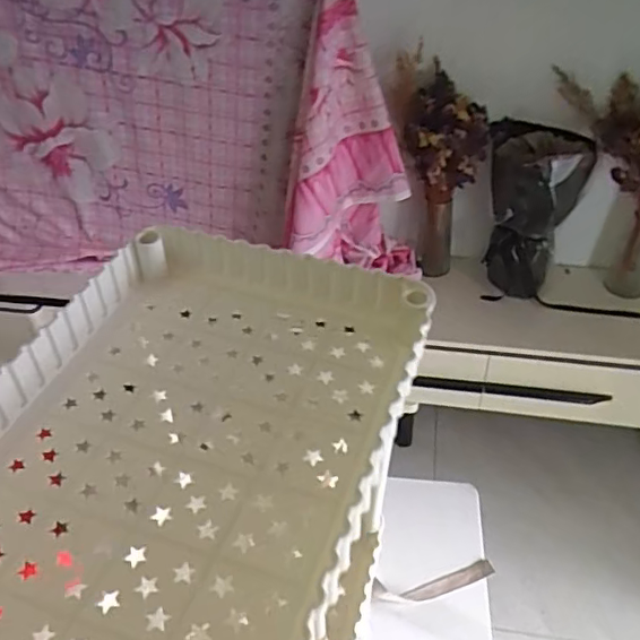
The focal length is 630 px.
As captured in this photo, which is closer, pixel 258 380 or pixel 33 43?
pixel 258 380

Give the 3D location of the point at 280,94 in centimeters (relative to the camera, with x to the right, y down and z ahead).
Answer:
(-8.5, -49.1, 137.4)

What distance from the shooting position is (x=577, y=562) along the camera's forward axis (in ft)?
4.932

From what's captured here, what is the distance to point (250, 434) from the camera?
328 mm

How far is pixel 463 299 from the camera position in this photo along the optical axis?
1.720 metres

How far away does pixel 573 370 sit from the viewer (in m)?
1.531

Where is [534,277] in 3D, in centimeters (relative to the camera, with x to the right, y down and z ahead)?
(54.1, -10.7, 159.4)

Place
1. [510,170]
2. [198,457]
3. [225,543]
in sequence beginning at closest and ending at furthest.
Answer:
1. [225,543]
2. [198,457]
3. [510,170]

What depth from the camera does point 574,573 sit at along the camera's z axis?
148.5cm

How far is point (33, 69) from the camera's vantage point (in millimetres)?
1420

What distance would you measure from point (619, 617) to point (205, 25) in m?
1.578

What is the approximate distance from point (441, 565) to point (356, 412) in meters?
0.805

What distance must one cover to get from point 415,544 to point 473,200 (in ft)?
2.865

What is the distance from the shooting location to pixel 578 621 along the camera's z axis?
141.2cm

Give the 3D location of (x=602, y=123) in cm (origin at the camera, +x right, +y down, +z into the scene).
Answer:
(65.7, -45.7, 147.0)

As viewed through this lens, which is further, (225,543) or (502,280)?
(502,280)

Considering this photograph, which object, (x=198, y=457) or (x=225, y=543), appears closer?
(x=225, y=543)

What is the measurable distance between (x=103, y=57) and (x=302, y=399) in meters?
1.285

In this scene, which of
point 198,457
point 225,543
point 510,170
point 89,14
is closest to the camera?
point 225,543

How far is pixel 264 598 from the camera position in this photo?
26.0 centimetres

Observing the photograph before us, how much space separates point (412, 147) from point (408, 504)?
80.7 centimetres

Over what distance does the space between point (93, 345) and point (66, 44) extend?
4.073 ft

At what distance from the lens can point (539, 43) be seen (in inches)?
58.31
